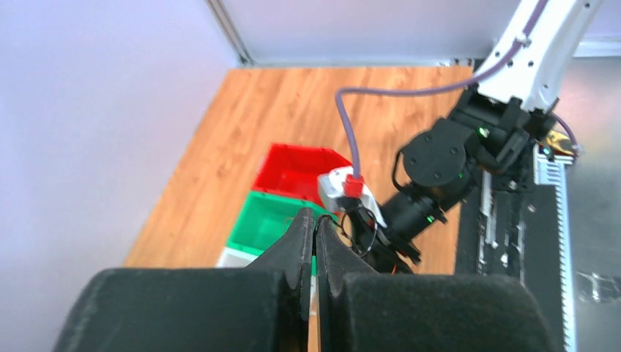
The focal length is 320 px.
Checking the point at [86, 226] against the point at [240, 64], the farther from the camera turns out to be the point at [240, 64].
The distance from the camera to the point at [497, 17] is 727 mm.
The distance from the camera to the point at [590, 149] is 577 mm.
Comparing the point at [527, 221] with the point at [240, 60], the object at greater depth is the point at [240, 60].
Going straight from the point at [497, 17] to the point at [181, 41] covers 778 mm.
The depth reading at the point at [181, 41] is 818 mm.
